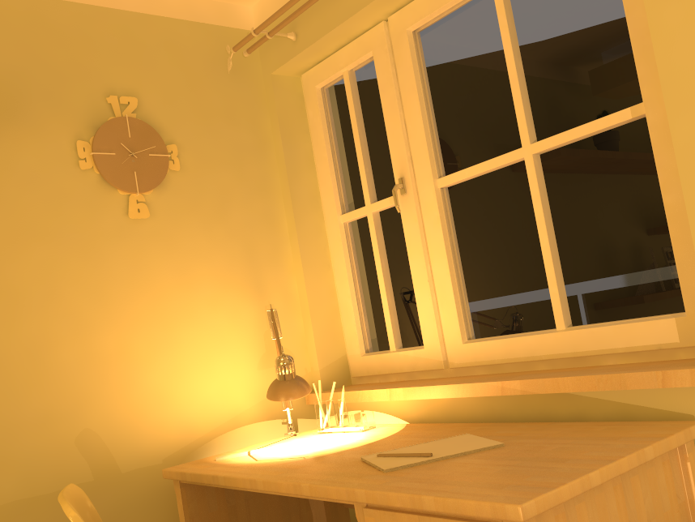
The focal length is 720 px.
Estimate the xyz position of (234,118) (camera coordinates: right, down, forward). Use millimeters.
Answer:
(-435, -546, 2777)

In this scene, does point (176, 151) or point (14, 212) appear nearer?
point (14, 212)

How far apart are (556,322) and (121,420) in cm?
139

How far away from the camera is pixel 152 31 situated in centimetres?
262

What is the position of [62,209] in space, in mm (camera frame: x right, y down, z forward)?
(-911, -164, 2300)

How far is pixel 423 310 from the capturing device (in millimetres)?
2473

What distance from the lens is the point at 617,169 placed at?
6.31 ft

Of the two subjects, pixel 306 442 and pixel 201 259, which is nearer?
pixel 306 442

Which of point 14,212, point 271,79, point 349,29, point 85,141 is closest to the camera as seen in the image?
point 14,212

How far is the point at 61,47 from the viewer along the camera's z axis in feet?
7.87

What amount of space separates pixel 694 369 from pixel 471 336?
0.84 m

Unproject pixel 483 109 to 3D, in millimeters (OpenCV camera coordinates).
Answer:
(423, -473, 2256)

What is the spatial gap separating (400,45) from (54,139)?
1187 mm

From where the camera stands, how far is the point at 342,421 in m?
2.41

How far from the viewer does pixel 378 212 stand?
2656 millimetres

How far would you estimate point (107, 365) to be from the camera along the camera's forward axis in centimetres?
229

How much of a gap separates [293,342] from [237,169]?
70 cm

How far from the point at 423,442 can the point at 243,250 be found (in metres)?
1.11

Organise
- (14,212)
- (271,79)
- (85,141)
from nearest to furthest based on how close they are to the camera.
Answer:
(14,212), (85,141), (271,79)

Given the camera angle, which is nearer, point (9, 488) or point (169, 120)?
point (9, 488)

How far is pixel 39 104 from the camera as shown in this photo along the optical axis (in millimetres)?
2315

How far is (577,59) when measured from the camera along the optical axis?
2.00 meters

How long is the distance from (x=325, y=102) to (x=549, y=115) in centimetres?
105
